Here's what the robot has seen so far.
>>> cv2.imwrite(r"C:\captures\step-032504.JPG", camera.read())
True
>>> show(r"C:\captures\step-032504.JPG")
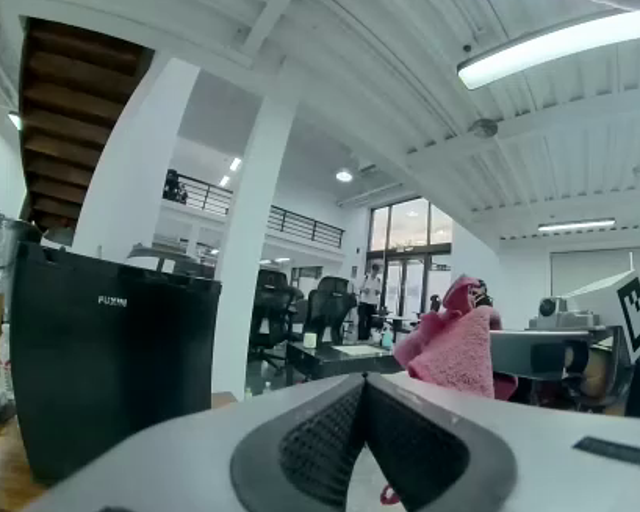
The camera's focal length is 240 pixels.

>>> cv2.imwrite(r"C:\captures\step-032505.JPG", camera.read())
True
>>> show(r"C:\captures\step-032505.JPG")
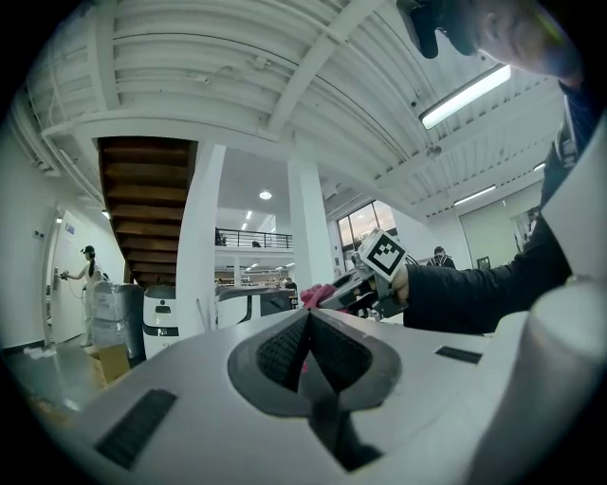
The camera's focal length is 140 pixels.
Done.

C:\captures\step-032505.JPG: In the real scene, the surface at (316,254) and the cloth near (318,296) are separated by 0.81 meters, point to point.
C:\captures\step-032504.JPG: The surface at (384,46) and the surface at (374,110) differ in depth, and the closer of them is the surface at (384,46).
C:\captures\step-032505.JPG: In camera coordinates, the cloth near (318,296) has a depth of 0.25 meters.
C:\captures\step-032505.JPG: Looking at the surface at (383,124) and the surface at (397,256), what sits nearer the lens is the surface at (397,256).
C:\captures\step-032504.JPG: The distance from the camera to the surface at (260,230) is 1.47 meters.
